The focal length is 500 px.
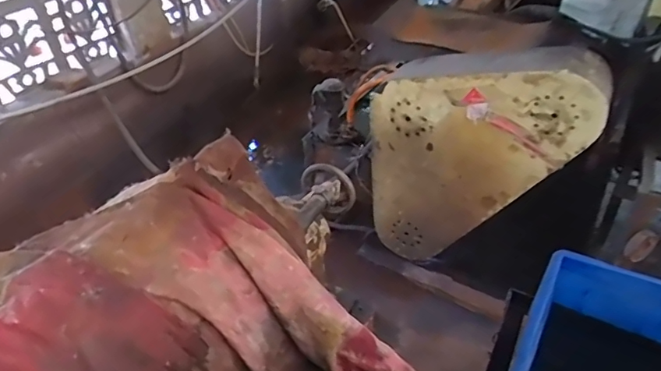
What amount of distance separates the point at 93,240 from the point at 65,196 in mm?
2130

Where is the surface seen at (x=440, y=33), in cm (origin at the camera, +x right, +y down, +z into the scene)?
(36.7, -50.4, 164.9)

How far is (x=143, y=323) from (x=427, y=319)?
1.398m

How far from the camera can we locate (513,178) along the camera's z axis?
137.2cm

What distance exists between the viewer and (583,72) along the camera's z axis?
1200 mm

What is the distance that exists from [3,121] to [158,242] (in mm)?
2072

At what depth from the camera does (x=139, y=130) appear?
8.287ft

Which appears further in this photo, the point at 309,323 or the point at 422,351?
the point at 422,351

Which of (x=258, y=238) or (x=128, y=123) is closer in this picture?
(x=258, y=238)

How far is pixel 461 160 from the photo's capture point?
4.629 feet

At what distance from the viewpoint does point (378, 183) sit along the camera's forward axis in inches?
65.04

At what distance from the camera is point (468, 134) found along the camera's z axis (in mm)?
1356

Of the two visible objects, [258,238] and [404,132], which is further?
[404,132]

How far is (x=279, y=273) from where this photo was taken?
598 mm

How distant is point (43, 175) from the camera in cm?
229.1

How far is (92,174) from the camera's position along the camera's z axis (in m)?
2.406

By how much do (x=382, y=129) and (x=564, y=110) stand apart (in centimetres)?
50.9

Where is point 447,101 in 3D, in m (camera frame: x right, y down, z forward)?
(0.316, -0.226, 1.337)

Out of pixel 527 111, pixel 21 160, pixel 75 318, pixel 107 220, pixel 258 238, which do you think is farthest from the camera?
pixel 21 160

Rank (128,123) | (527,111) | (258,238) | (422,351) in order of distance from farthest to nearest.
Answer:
1. (128,123)
2. (422,351)
3. (527,111)
4. (258,238)

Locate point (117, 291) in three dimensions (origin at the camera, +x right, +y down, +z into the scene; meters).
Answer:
(-0.205, 0.102, 0.477)

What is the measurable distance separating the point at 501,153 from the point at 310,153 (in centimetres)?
115.0

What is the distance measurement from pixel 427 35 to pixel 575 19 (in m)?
0.434
